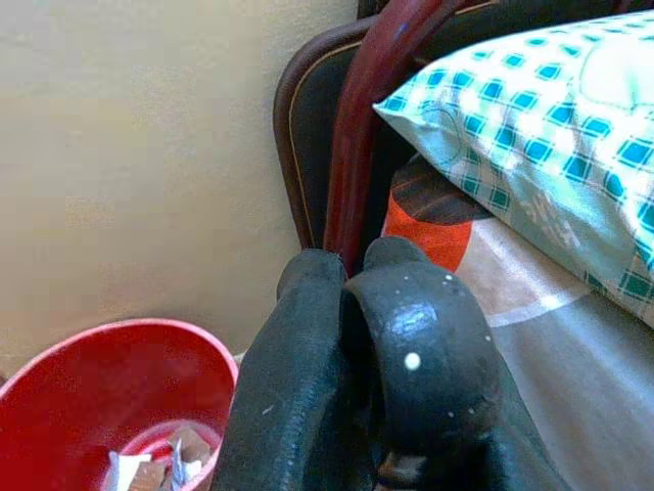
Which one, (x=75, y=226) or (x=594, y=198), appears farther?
(x=75, y=226)

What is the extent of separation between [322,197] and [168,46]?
0.236 meters

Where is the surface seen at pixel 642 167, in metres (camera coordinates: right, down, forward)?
(0.178, -0.041, 0.232)

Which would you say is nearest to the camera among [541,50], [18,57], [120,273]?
[541,50]

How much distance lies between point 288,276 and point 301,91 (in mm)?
373

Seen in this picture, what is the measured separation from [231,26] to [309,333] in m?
0.412

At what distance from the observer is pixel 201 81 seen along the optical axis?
0.420m

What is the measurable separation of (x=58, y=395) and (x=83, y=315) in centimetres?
11.7

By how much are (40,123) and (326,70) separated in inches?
10.94

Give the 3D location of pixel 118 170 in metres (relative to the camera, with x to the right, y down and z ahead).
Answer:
(-0.225, -0.076, 0.443)

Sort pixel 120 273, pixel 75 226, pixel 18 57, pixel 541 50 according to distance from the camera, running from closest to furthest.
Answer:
pixel 541 50 < pixel 18 57 < pixel 75 226 < pixel 120 273

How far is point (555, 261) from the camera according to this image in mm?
302

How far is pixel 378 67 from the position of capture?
0.365 metres

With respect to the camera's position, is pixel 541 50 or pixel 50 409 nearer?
pixel 541 50

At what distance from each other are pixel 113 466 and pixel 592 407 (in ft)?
2.215

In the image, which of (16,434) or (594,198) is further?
(16,434)

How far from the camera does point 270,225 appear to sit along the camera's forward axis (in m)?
0.569

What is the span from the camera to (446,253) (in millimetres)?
360

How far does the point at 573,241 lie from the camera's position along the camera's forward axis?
26.4 cm

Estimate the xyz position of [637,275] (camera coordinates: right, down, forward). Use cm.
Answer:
(17.7, 2.0, 23.5)

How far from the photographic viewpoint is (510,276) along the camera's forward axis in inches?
12.41

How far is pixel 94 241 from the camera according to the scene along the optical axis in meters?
0.485

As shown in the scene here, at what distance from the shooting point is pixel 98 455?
626 millimetres
